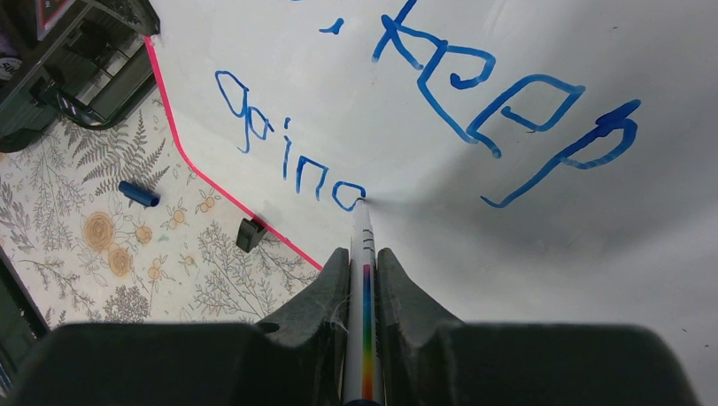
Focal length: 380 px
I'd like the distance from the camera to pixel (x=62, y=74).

36.1 cm

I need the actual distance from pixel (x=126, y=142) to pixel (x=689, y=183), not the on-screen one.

43.3 cm

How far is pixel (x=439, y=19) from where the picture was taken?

11.9 cm

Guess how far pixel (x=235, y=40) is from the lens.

18.4 cm

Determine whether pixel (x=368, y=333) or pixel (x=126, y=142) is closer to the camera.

Pixel (x=368, y=333)

